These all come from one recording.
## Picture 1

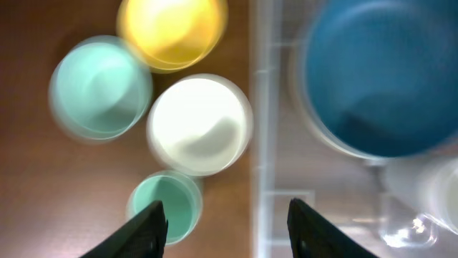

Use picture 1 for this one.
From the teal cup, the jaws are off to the right as seen in the photo.
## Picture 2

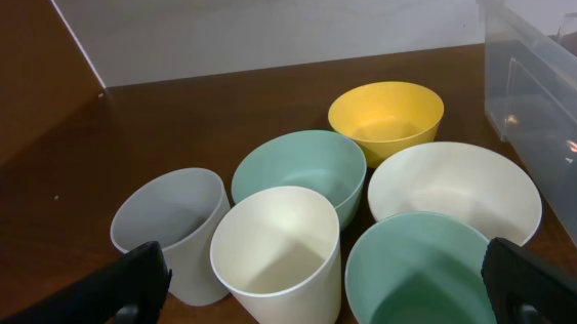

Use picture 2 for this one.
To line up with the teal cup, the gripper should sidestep right.
